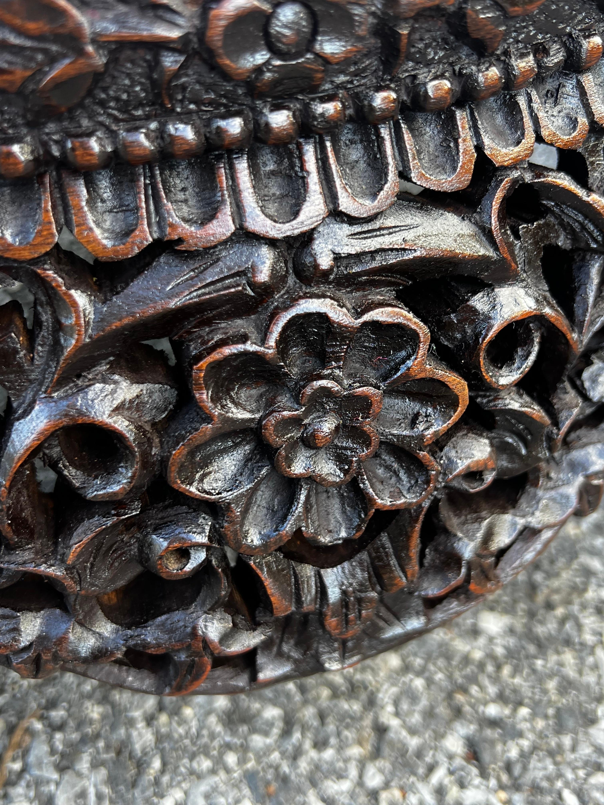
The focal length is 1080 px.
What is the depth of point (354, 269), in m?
0.229
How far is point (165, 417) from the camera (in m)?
0.237
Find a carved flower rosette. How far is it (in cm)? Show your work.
Position in the image: (319, 424)
Edges: (191, 494), (435, 361)
Size in the image = sqrt((435 - 191)^2 + (494 - 361)^2) = 278 px
Real size ≈ 6.2 cm
Distance from the camera = focal length * real size / size in the image = 1080 * 6.2 / 278 = 24.1 cm
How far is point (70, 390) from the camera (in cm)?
22.6
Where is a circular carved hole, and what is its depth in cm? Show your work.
Position in the image: (511, 352)
Edges: (491, 382), (533, 319)
Size in the image = sqrt((533 - 491)^2 + (382 - 319)^2) = 76 px
Real size ≈ 1.8 cm
Distance from the camera = focal length * real size / size in the image = 1080 * 1.8 / 76 = 25.6 cm
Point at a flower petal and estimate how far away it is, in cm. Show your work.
Position in the image: (223, 464)
Edges: (179, 481), (262, 450)
Size in the image = sqrt((262 - 179)^2 + (481 - 450)^2) = 89 px
Real size ≈ 2.0 cm
Distance from the camera = focal length * real size / size in the image = 1080 * 2.0 / 89 = 24.3 cm
